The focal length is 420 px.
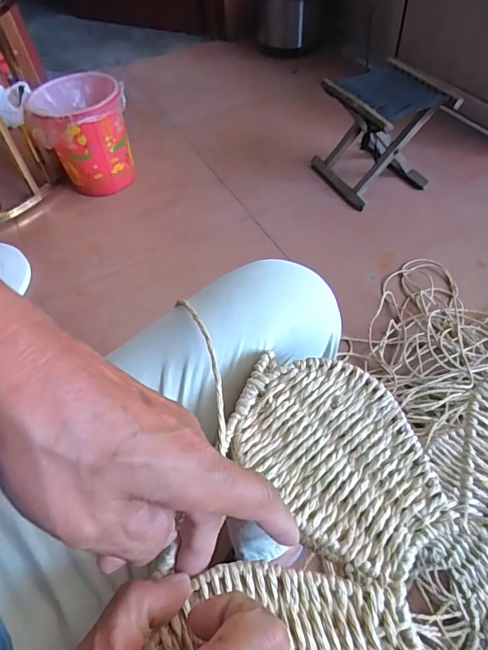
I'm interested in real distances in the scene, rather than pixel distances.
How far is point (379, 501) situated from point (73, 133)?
3.774ft

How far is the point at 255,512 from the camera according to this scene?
20.7 cm

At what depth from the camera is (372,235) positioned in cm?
107.3

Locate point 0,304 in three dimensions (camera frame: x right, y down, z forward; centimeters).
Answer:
(-10.2, -0.8, 17.6)

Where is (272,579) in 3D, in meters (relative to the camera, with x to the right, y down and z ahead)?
(0.016, 0.143, 0.235)

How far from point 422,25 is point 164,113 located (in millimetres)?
941

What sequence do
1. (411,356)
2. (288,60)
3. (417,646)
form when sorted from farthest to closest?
(288,60) > (411,356) > (417,646)

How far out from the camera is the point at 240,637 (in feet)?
0.575

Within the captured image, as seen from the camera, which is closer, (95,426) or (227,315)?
(95,426)

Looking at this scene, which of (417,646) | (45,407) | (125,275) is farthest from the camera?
(125,275)

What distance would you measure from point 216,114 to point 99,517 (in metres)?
1.646

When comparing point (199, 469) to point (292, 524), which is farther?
point (292, 524)

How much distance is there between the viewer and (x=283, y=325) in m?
0.337

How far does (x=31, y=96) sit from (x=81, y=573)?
1.237m

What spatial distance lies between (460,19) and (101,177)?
1.251 meters

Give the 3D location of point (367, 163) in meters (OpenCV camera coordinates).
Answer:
(0.360, -0.471, 1.223)

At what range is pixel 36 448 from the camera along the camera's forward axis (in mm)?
154

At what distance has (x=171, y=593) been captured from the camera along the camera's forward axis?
21.9cm

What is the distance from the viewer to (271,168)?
1.275m

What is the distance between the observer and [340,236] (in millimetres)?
1077

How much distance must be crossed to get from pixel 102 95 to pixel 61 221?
367mm

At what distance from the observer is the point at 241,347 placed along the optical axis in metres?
0.333

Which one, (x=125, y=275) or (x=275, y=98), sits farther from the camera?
(x=275, y=98)
